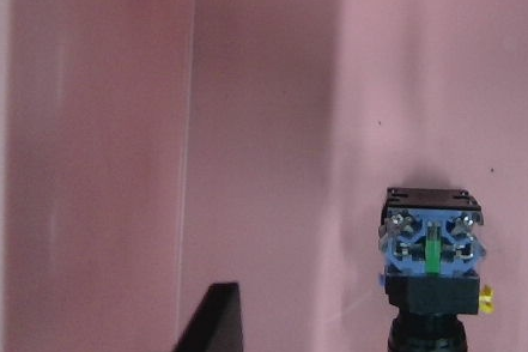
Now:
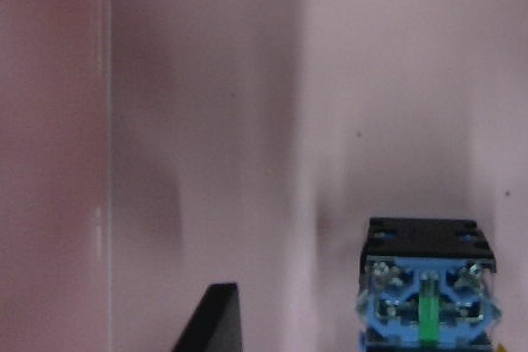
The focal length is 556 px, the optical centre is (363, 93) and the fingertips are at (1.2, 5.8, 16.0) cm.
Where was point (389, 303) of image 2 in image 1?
[403, 245]
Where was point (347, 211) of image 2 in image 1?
[369, 183]
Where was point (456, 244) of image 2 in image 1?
[454, 202]
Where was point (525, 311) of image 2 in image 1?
[505, 263]
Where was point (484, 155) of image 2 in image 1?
[474, 141]
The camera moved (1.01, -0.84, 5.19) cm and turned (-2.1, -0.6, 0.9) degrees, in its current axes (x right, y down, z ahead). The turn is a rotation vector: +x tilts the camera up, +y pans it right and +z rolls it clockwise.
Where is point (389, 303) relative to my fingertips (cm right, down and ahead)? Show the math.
In image 1: (403, 245)
Lens distortion: small
Corrected for the turn = (403, 245) rotated by (2.1, 0.6, -0.9) degrees = (411, 223)
Disparity in y = 223 - 303 = -80 px
Pixels from centre = 223 - 93 = 130 px
Depth = (focal length × move down - pixels from centre × move ahead) / disparity = (556 × (-0.84) - 130 × 5.19) / (-80) = (-467.04 - 674.7) / (-80) = -1141.74 / (-80) = 14.3 cm
Right of the camera = (x - centre x) × depth / focal length = (389 - 363) × 14.3 / 556 = 0.7 cm
Down from the camera = (y - centre y) × depth / focal length = (303 - 93) × 14.3 / 556 = 5.4 cm
Offset = (right, down, depth) - fingertips = (0.7, 5.4, 14.3) - (1.2, 5.8, 16.0) = (-0.5, -0.4, -1.7) cm
If I closed now, would that point be between the fingertips? yes
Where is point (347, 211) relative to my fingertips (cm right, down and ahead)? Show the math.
In image 1: (369, 183)
Lens distortion: small
Corrected for the turn = (369, 183) rotated by (2.1, 0.6, -0.9) degrees = (376, 162)
Disparity in y = 162 - 211 = -49 px
Pixels from centre = 162 - 93 = 69 px
Depth = (focal length × move down - pixels from centre × move ahead) / disparity = (556 × (-0.84) - 69 × 5.19) / (-49) = (-467.04 - 358.11) / (-49) = -825.15 / (-49) = 16.8 cm
Right of the camera = (x - centre x) × depth / focal length = (347 - 363) × 16.8 / 556 = -0.5 cm
Down from the camera = (y - centre y) × depth / focal length = (211 - 93) × 16.8 / 556 = 3.6 cm
Offset = (right, down, depth) - fingertips = (-0.5, 3.6, 16.8) - (1.2, 5.8, 16.0) = (-1.7, -2.2, 0.8) cm
If I closed now, would that point be between the fingertips? no
